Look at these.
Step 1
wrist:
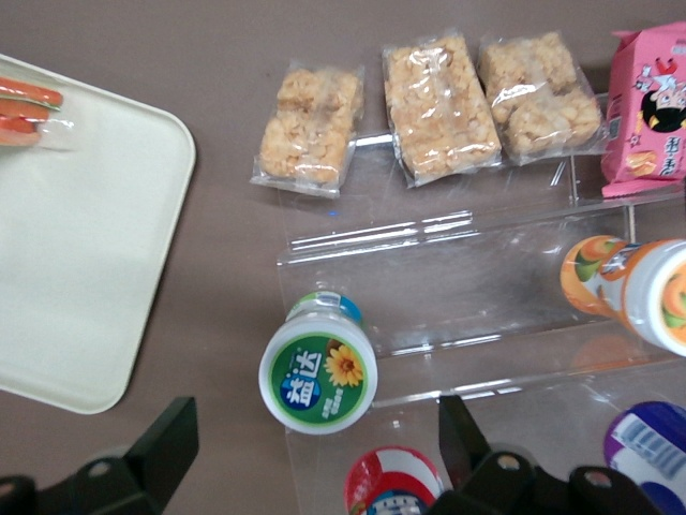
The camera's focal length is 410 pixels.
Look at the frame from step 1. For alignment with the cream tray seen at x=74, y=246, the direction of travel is left.
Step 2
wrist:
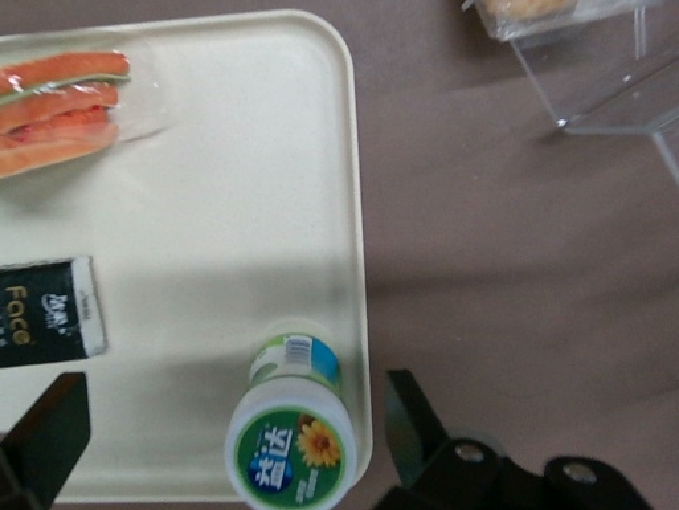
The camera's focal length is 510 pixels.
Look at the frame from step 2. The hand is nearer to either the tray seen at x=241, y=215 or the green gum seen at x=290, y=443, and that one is the green gum.
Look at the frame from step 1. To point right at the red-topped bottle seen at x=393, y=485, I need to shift 30 mm right and 52 mm down.
